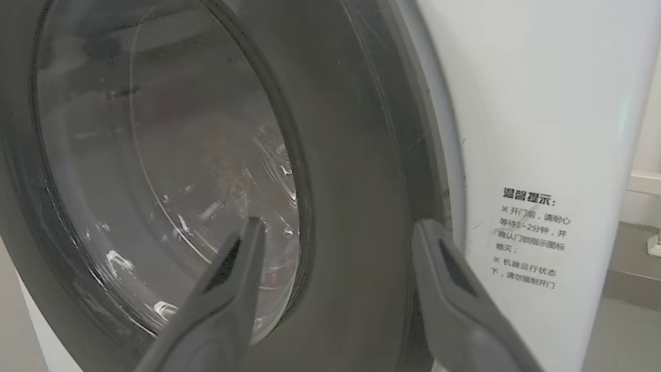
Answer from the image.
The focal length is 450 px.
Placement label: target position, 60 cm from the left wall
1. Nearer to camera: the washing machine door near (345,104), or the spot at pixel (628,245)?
The washing machine door near (345,104).
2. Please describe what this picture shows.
The picture shows two gripper fingers in front of a white appliance with a round, transparent door and a printed notice in Chinese on its front panel.
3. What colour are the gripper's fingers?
The gripper's fingers are dark grey.
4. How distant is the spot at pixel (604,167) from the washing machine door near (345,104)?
Approximately 9.9 cm.
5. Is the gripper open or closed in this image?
The gripper is open.
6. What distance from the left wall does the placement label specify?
The placement label specifies 60 cm.
